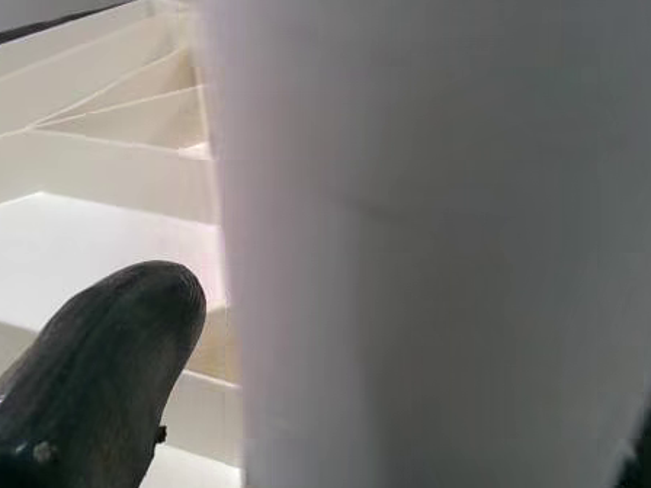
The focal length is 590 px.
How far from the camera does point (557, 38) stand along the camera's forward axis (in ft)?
0.176

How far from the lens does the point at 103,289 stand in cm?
8.5

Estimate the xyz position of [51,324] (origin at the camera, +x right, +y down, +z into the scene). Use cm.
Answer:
(-3.7, 1.1, 8.0)

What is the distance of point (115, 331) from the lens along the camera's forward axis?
0.067m

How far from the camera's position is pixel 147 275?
8.2 cm

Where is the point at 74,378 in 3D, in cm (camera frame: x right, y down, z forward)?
(-3.0, 1.6, 7.0)

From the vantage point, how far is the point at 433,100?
0.059m

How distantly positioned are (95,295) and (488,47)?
0.063 meters

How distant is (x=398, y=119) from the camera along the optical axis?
2.42 inches

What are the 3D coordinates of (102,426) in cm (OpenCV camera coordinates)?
(-2.6, 2.1, 6.9)

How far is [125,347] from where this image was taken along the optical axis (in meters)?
0.067

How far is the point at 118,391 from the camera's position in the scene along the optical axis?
0.069 metres

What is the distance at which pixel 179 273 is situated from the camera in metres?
0.087

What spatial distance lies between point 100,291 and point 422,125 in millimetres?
53
